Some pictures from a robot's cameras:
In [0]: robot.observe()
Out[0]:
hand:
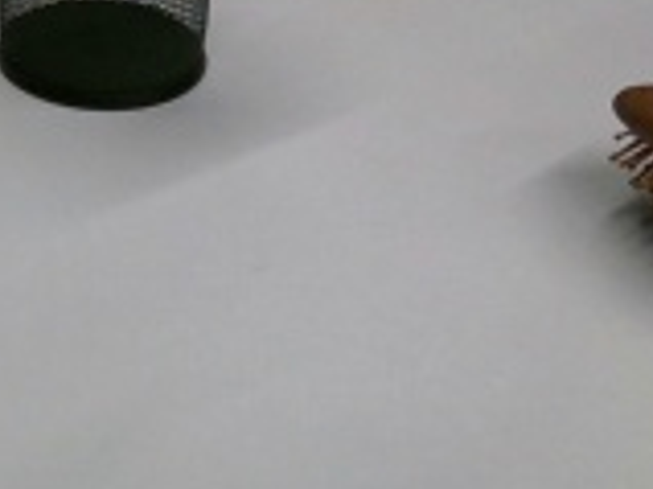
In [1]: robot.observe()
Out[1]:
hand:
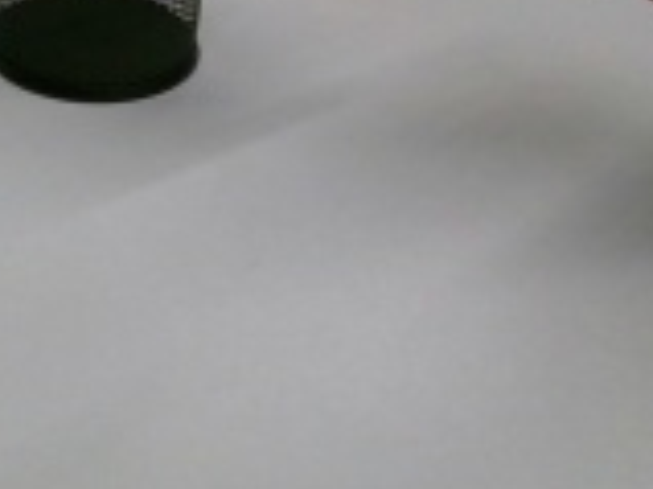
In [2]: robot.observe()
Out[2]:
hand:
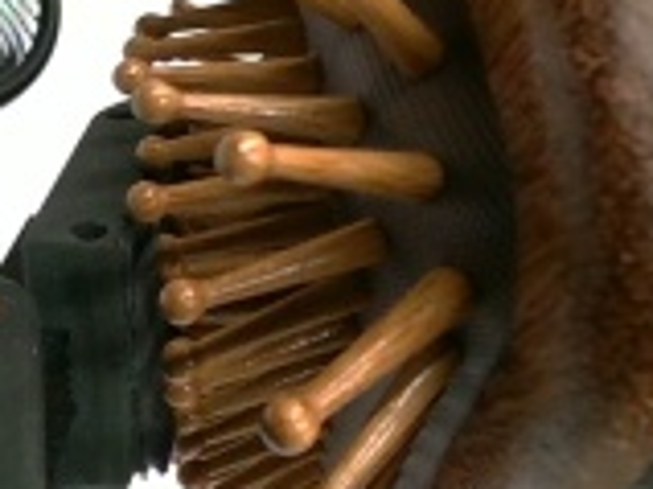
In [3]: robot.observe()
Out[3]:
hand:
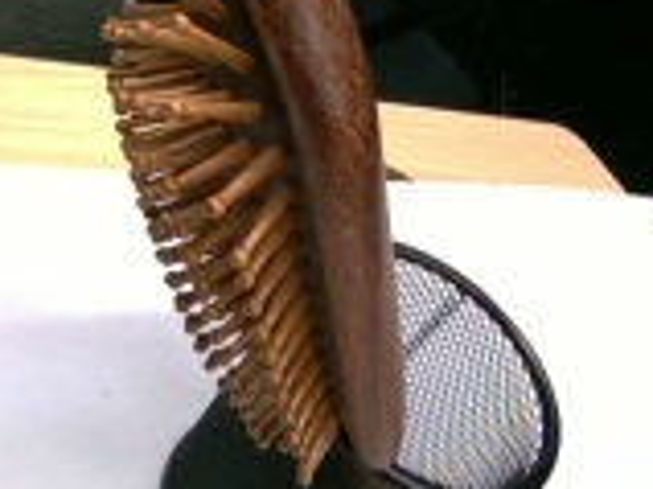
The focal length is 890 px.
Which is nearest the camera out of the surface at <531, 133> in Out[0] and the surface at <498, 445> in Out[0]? surface at <498, 445> in Out[0]
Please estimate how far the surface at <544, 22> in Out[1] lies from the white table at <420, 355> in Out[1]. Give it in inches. 9.8
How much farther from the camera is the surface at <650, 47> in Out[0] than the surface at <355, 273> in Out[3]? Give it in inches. 12.6
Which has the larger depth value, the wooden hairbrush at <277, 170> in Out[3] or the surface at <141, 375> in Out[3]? surface at <141, 375> in Out[3]
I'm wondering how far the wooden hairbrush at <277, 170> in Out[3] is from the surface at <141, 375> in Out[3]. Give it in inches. 8.3
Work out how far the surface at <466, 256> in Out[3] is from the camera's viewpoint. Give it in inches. 19.0
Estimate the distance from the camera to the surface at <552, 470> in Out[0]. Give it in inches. 9.2
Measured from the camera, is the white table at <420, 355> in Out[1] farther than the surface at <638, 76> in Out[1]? nope
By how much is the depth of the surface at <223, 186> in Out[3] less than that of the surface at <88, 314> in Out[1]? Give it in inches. 4.3
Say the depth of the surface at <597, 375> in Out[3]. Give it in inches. 18.5
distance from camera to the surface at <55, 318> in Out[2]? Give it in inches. 3.3
